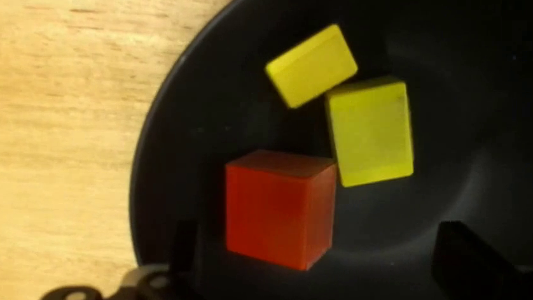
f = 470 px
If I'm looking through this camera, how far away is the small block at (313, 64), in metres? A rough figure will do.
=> 0.16 metres
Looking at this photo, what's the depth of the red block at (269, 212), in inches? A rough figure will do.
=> 7 inches
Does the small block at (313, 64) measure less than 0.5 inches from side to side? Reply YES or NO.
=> NO
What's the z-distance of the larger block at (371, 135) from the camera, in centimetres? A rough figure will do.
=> 17 centimetres
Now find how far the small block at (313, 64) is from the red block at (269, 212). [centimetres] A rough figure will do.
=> 5 centimetres
